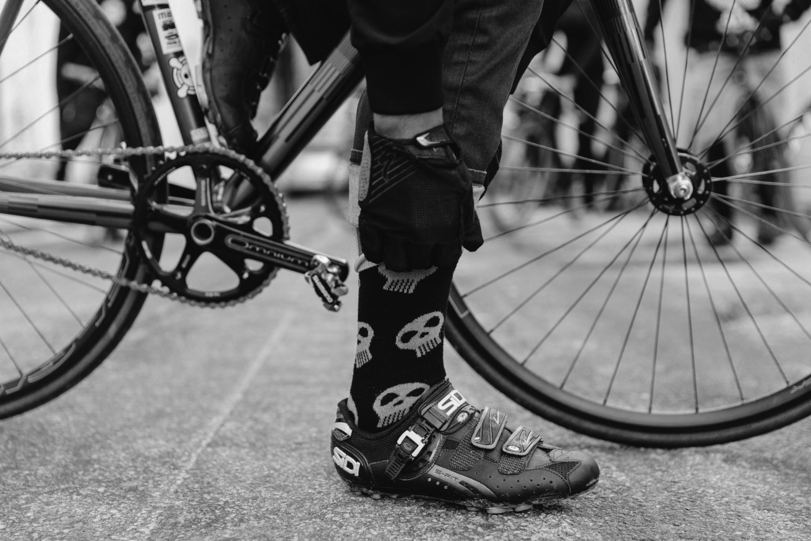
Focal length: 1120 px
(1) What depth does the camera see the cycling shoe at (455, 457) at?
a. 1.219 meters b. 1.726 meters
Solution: a. 1.219 meters
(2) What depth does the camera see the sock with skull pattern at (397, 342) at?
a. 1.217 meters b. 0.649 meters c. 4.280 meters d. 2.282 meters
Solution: a. 1.217 meters
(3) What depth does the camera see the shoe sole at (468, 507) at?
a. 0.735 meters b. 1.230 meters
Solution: b. 1.230 meters
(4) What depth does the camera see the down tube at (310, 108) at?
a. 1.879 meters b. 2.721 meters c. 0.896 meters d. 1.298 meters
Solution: d. 1.298 meters
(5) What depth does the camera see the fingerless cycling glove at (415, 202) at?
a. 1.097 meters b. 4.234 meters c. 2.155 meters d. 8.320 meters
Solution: a. 1.097 meters
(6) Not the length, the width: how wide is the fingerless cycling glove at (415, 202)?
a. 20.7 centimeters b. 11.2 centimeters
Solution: b. 11.2 centimeters
